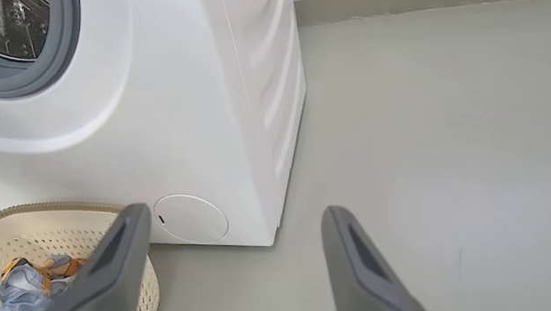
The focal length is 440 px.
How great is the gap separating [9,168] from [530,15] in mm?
1016

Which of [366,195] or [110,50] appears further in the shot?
[366,195]

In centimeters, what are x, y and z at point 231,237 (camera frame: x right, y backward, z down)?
(-6.1, -59.6, 11.3)

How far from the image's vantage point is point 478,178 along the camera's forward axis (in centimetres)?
63.5

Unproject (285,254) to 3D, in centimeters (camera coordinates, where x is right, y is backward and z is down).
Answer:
(1.3, -59.9, 13.5)

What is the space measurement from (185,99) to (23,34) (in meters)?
0.29

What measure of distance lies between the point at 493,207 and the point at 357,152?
0.696 feet

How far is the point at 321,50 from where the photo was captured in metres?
1.02

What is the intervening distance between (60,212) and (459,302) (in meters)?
0.52

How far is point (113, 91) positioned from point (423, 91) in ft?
1.86

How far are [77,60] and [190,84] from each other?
0.14 m

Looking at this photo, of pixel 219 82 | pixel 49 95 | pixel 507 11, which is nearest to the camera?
pixel 219 82

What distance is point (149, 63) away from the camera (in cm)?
42.0

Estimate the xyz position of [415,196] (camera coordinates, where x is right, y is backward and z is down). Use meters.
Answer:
(0.194, -0.632, 0.057)

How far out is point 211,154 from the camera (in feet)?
1.61

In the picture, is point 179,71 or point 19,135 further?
point 19,135

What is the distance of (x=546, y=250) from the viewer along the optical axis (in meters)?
0.53

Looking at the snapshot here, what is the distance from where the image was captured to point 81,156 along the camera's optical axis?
0.54m

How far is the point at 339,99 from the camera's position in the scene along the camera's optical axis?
85.0 cm

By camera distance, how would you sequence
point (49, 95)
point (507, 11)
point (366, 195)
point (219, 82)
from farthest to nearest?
point (507, 11), point (366, 195), point (49, 95), point (219, 82)

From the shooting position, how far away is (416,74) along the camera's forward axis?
2.825ft

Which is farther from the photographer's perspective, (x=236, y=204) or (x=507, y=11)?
(x=507, y=11)

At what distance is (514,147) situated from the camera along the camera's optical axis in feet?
2.19
